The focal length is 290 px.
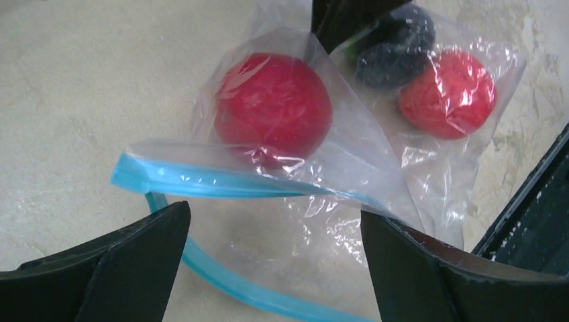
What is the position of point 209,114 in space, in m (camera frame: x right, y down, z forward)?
(-0.059, -0.036, 0.214)

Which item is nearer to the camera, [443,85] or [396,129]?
[443,85]

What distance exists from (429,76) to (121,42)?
0.233 m

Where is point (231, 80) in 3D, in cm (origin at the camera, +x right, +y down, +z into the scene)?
(-3.3, -4.8, 16.9)

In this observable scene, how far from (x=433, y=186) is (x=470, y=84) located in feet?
0.293

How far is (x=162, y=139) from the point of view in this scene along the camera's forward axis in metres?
0.205

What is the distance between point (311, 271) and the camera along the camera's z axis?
0.690 ft

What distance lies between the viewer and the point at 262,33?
24.6cm

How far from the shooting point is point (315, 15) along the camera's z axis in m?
0.176

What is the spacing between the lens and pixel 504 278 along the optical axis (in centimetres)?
6.0

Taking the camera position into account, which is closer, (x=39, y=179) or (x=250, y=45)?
(x=39, y=179)

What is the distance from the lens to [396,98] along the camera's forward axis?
0.249 m

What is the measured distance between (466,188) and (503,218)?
0.047 m

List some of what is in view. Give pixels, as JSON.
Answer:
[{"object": "teal zip strip", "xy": [202, 184]}]

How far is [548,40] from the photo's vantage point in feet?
1.140

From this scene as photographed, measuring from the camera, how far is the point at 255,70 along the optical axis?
0.164 metres

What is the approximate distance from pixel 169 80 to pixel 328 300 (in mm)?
201
